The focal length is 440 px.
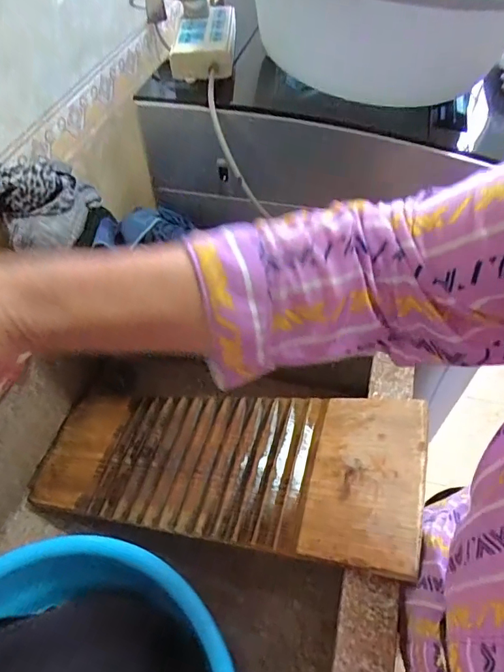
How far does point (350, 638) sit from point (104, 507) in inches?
12.51

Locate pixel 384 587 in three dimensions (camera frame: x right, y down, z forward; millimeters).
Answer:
(118, 224, 395)

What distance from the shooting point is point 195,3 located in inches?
23.36

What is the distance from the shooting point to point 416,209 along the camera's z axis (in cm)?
23.9

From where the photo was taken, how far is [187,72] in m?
0.546

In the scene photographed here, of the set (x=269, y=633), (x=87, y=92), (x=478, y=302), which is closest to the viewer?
(x=478, y=302)

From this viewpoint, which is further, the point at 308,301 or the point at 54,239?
the point at 54,239

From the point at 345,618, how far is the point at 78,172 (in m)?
0.644

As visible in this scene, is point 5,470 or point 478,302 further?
point 5,470

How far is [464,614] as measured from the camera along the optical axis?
0.253 m

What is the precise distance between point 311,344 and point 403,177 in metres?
0.388

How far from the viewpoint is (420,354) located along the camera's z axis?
0.263 meters

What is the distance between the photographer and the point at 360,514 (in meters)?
0.415

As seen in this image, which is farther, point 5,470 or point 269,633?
point 5,470

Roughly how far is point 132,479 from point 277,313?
41.2 centimetres

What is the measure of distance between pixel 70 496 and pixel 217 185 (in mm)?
451

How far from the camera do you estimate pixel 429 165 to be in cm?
51.9

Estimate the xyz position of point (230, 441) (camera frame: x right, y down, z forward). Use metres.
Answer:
(-0.026, 0.128, 0.537)

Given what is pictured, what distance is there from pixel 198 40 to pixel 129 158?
260 mm

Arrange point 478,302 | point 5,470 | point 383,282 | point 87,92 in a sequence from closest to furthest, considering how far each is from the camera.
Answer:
point 478,302 → point 383,282 → point 5,470 → point 87,92

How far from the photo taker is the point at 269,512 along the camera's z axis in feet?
1.492

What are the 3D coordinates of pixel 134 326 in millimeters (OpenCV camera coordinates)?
(-58, -5, 219)

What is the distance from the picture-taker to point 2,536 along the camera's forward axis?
1.944 ft
